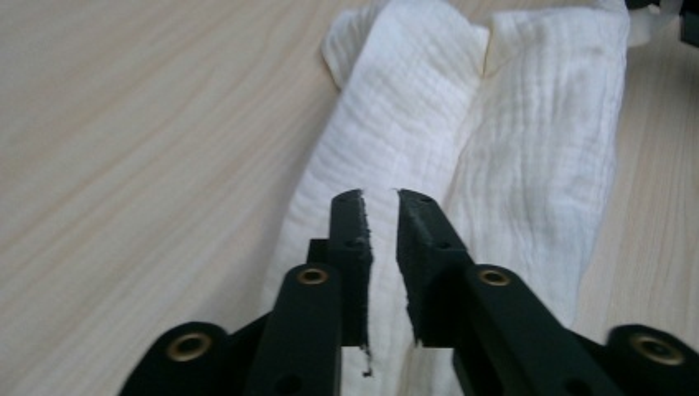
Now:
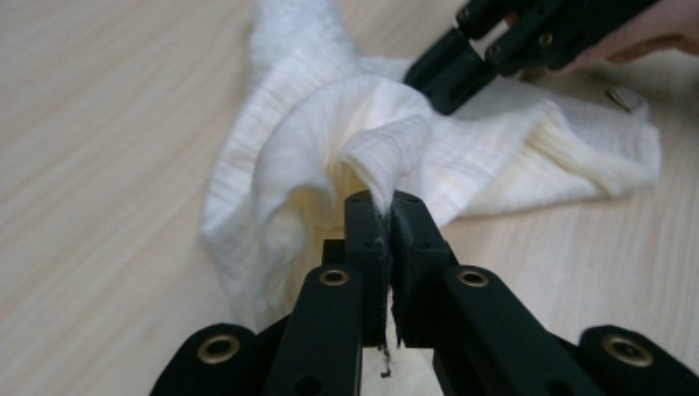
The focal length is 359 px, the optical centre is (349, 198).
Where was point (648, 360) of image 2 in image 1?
on the gripper
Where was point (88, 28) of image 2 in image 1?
[135, 19]
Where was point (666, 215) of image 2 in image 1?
[698, 247]
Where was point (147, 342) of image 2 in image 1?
hidden
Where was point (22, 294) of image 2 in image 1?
[94, 298]
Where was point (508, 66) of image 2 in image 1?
moved
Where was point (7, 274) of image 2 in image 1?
[77, 277]
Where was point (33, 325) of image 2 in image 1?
[109, 331]
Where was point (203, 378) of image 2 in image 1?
on the gripper
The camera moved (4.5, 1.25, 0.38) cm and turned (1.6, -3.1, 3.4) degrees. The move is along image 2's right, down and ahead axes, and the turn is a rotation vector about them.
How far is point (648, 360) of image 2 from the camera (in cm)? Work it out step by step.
In image 1: it moves with the camera, so can't triangulate
Depth ≈ 5.4 cm
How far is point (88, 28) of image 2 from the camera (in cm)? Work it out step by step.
In image 1: (135, 19)
Lens distortion: small
Without the rotation = (135, 19) rotated by (-1.6, 3.1, -3.4) degrees = (154, 48)
Parallax in x = 154 − 88 = 66 px
Pixels from centre = 154 − 349 = -195 px
Depth = (focal length × move right − pixels from centre × move ahead) / parallax = (359 × 4.5 − (-195) × 0.38) / 66 = (1615.5 − (-74.1)) / 66 = 1689.6 / 66 = 25.6 cm
